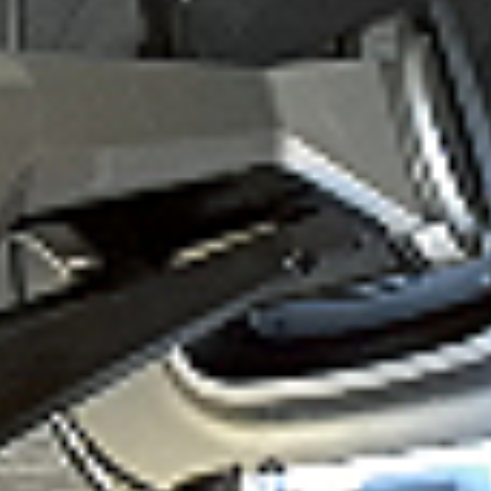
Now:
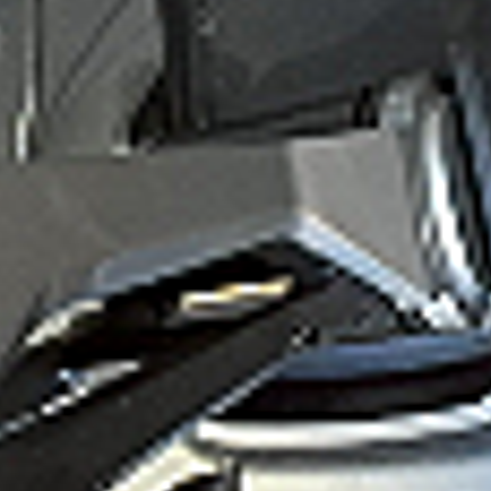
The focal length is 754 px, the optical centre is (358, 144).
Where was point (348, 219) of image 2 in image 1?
[330, 142]
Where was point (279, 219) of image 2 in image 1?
[262, 141]
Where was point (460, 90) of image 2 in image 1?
[443, 35]
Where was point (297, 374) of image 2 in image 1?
[298, 330]
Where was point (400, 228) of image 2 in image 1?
[385, 154]
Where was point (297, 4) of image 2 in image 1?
out of view
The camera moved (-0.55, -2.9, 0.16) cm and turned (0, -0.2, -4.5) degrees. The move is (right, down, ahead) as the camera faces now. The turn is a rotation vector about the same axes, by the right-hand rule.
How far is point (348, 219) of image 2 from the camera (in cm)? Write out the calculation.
In image 1: (330, 142)
Lens distortion: small
With the camera's turn undone = (330, 142) rotated by (0, 0.2, 4.5) degrees = (333, 140)
Disparity in y = 140 - 219 = -79 px
Pixels from centre = 140 - 144 = -4 px
Depth = (focal length * move down - pixels from centre * move ahead) / disparity = (754 * (-2.9) - (-4) * 0.16) / (-79) = (-2186.6 - (-0.64)) / (-79) = -2185.96 / (-79) = 27.7 cm
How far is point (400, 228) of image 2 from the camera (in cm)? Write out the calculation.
In image 1: (385, 154)
Lens distortion: small
With the camera's turn undone = (385, 154) rotated by (0, 0.2, 4.5) degrees = (387, 156)
Disparity in y = 156 - 228 = -72 px
Pixels from centre = 156 - 144 = 12 px
Depth = (focal length * move down - pixels from centre * move ahead) / disparity = (754 * (-2.9) - 12 * 0.16) / (-72) = (-2186.6 - 1.92) / (-72) = -2188.52 / (-72) = 30.4 cm
